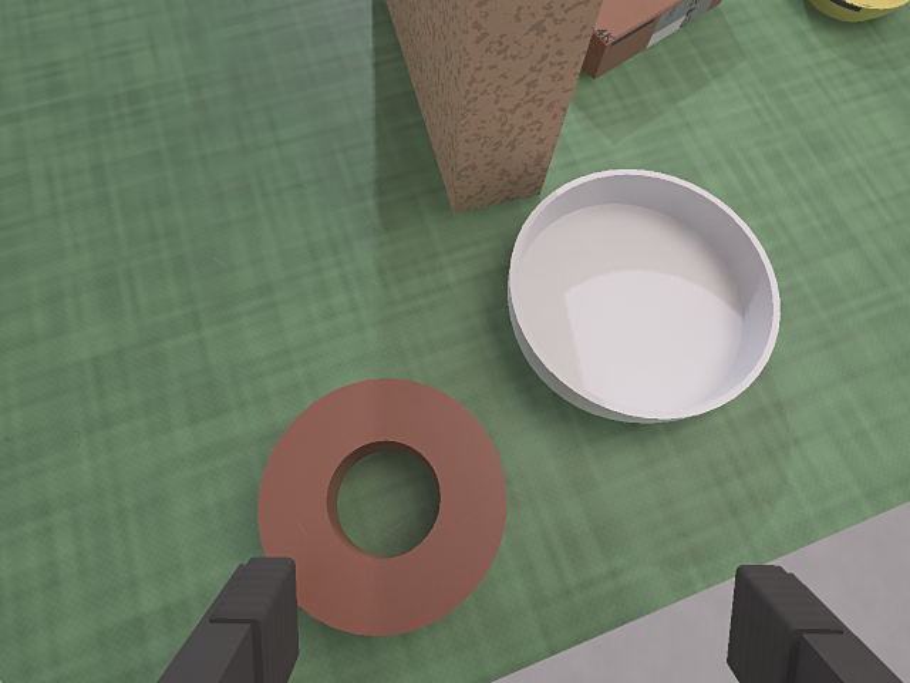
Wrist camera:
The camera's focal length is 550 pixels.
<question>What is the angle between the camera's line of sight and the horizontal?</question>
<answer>71°</answer>
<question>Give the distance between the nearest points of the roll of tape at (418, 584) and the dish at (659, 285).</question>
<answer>2.7cm</answer>
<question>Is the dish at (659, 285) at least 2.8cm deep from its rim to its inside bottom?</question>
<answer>nope</answer>
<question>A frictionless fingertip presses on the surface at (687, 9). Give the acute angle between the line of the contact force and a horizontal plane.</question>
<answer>0°</answer>
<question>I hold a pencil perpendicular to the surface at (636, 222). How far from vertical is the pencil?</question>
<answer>0°</answer>
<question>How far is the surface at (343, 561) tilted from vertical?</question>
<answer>90°</answer>
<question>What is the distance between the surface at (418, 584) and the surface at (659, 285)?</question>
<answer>12.7cm</answer>
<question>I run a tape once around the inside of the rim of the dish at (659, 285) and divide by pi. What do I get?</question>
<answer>8.4cm</answer>
